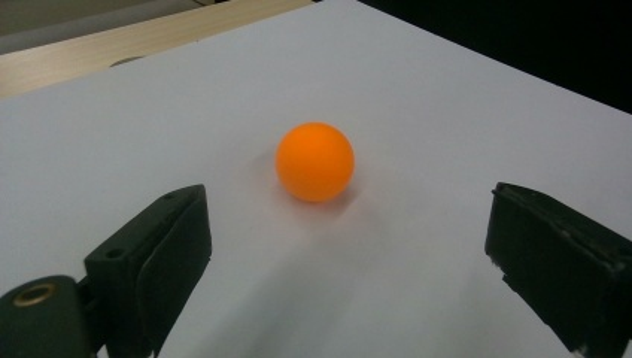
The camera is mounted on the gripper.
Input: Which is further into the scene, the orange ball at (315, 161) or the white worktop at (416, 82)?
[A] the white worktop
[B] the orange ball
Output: A
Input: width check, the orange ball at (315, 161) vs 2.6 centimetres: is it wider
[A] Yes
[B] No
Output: A
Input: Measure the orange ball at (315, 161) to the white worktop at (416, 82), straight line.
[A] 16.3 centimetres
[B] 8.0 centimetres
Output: A
